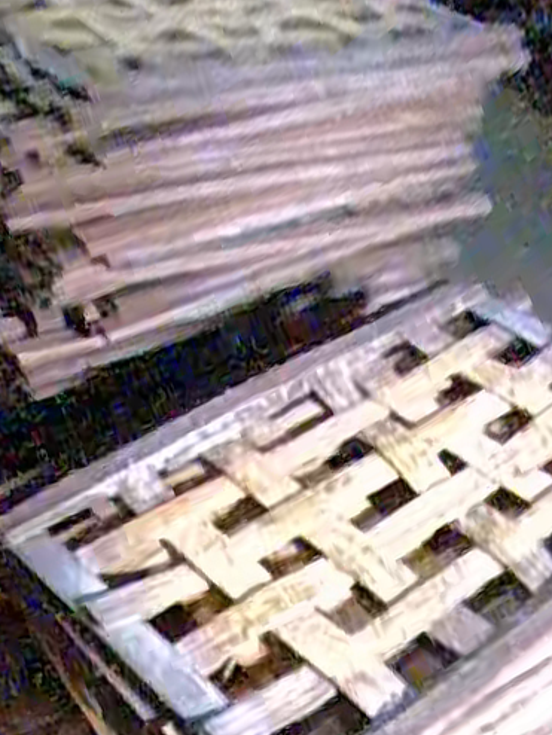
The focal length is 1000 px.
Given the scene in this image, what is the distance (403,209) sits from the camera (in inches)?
46.90

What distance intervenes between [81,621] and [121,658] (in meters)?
0.05

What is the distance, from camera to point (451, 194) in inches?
48.36

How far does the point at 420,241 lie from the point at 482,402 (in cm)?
39.4

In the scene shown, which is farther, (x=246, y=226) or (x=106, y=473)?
(x=246, y=226)

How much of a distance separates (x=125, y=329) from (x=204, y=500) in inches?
11.65

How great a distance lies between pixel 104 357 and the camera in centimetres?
100.6

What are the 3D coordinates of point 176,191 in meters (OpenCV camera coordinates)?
(-0.091, -0.159, 0.934)

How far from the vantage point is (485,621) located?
0.67 m

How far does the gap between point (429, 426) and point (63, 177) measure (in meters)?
0.36

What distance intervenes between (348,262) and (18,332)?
15.32 inches

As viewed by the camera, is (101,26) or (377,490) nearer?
(377,490)

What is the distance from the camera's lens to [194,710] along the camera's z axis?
594 mm

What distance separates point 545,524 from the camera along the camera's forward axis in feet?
2.47

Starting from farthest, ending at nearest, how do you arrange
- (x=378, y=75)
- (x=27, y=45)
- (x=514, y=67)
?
(x=514, y=67) > (x=378, y=75) > (x=27, y=45)

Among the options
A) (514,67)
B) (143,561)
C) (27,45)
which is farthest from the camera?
(514,67)

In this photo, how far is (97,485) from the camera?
75.5 cm

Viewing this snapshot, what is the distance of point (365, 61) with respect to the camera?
1.07m

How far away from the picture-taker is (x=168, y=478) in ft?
2.56

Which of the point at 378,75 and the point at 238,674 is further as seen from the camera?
the point at 378,75

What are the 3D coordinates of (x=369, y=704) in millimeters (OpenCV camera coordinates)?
(59, 210, 605)

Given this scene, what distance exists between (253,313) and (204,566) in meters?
0.44

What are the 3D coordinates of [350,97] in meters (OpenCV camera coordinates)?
(0.073, -0.264, 1.037)
